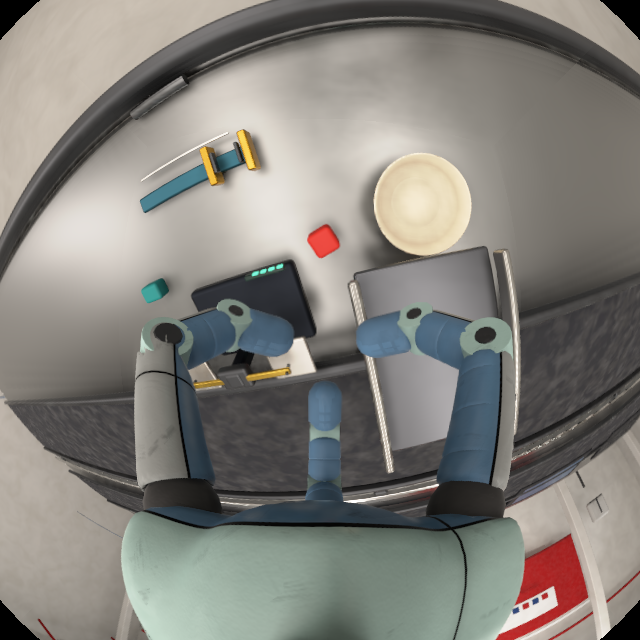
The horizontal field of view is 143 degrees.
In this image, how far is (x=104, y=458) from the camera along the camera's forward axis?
2.500ft

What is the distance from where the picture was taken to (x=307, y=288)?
392 mm

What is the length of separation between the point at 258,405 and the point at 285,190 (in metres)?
0.377

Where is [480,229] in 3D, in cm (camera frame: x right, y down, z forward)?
(25.2, -14.2, 33.1)

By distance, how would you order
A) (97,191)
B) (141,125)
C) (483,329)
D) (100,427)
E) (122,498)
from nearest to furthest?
(483,329) < (141,125) < (97,191) < (100,427) < (122,498)

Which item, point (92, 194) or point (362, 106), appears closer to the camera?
point (362, 106)

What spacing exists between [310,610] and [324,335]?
1.387 feet

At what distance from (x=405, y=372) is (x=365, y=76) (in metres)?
0.393

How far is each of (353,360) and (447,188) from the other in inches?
11.43

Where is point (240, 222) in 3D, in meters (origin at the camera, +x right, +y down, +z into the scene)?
(-0.115, -0.141, 0.340)

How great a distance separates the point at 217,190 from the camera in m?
0.315

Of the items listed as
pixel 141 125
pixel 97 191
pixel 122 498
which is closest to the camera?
pixel 141 125

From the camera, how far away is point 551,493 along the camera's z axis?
2.936m

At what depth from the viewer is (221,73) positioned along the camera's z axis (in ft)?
0.725

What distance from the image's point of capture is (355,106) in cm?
25.4

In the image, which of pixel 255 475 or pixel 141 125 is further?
pixel 255 475

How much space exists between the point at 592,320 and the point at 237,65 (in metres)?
0.836

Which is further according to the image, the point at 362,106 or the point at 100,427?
the point at 100,427

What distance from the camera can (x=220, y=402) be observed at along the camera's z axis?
0.465 metres

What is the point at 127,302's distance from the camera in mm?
409

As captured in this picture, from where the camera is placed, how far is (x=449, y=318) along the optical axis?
0.084m

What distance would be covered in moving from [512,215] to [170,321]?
0.469 metres

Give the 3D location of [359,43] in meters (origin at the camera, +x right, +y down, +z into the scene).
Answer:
(0.054, -0.377, 0.199)
